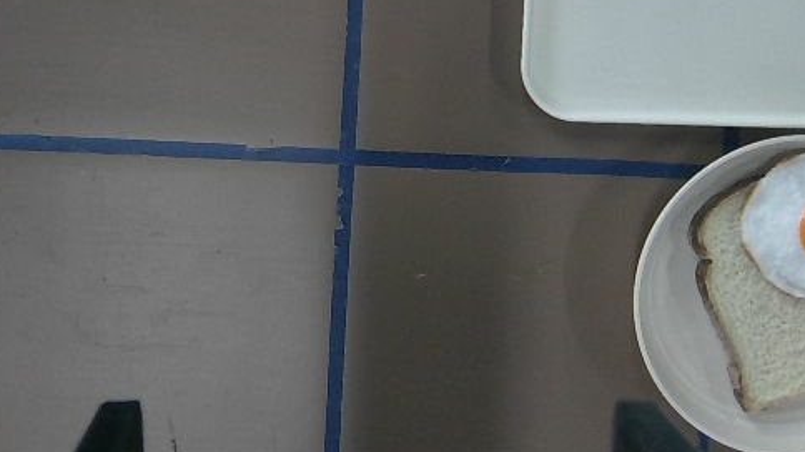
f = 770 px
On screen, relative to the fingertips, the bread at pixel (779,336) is higher.
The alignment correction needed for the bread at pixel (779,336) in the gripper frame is 273 millimetres right and 96 millimetres down.
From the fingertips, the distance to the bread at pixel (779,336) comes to 421 millimetres.
